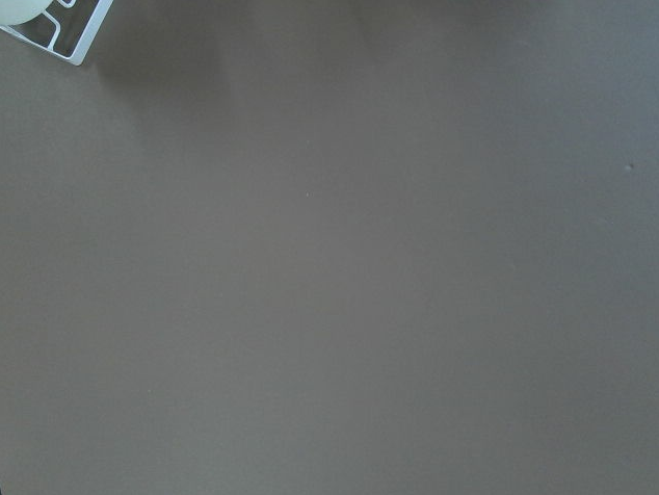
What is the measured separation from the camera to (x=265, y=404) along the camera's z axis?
0.41m

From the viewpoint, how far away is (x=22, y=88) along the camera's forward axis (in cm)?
44.0

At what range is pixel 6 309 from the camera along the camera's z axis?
0.44 m

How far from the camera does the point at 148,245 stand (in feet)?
1.39

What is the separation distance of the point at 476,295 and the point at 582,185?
121mm

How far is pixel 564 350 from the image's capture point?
0.38m

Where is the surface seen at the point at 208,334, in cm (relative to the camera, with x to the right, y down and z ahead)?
(-10.4, 7.5, 41.6)

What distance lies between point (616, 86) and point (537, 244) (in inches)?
5.54

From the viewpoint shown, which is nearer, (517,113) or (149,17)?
(517,113)

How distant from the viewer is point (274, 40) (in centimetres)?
41.6

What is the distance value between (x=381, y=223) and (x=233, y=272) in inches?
5.25

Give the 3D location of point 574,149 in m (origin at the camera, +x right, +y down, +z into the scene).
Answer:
(0.196, -0.079, 0.386)

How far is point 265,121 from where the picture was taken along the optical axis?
41.5 centimetres

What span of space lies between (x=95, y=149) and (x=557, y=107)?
39.4cm

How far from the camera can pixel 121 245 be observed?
426mm

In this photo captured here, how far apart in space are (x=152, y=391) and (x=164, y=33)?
314 mm

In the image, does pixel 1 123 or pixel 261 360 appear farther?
pixel 1 123

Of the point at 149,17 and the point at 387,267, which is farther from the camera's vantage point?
the point at 149,17

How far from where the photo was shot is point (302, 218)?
40.9 cm

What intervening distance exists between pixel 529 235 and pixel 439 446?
18.6 cm

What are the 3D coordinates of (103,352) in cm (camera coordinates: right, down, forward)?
(-19.9, 9.2, 42.6)
